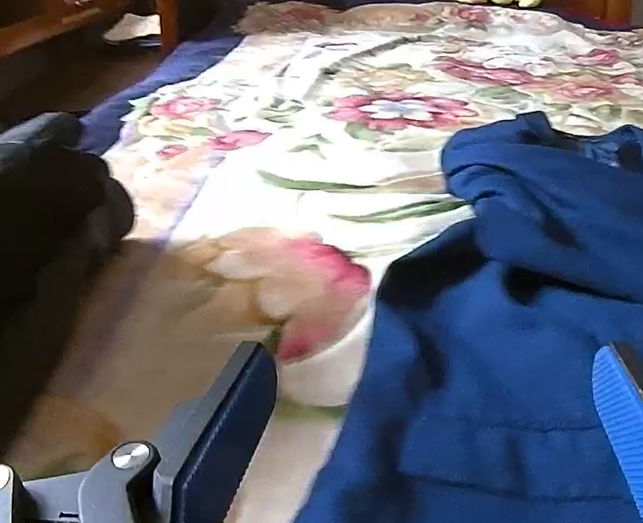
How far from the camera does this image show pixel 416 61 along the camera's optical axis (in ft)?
3.136

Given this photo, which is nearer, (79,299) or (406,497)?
(406,497)

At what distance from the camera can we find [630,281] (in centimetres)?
29.4

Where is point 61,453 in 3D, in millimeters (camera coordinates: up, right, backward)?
(-97, -135, -231)

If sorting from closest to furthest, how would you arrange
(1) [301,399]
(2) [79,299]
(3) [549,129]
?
1. (1) [301,399]
2. (2) [79,299]
3. (3) [549,129]

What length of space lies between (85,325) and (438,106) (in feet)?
1.780

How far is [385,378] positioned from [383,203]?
217 millimetres

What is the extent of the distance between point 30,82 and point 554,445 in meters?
1.540

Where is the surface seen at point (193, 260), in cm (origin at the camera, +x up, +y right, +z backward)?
(0.0, -9.5, -38.1)

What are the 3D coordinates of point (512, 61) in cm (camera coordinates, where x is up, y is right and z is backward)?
(42.5, 39.4, -100.5)

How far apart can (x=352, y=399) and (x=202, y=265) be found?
17.3cm

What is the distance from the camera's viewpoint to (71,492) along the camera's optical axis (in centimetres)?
7.9

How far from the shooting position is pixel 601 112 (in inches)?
26.52

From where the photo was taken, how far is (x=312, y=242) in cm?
39.7

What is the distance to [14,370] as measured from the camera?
241 mm

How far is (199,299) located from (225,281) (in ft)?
0.082

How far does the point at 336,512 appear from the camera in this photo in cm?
18.3

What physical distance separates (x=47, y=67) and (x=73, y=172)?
4.396 ft

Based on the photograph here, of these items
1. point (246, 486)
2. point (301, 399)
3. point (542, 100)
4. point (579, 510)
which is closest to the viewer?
point (579, 510)

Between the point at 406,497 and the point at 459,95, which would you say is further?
the point at 459,95

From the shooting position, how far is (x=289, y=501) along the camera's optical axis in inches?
8.20

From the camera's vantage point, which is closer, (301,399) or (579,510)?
(579,510)

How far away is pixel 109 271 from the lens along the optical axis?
0.373 metres
